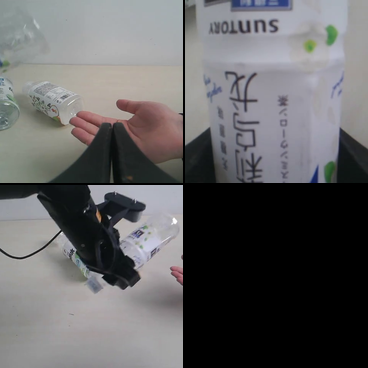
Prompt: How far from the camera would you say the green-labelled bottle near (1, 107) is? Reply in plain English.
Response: Roughly 38.5 cm from the viewpoint.

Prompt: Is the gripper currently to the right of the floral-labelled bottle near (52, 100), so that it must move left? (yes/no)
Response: yes

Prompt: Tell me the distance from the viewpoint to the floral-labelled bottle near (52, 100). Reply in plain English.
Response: Around 37.9 cm.

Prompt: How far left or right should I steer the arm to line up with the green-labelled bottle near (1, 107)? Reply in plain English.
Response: About 22.1 cm left, I think.

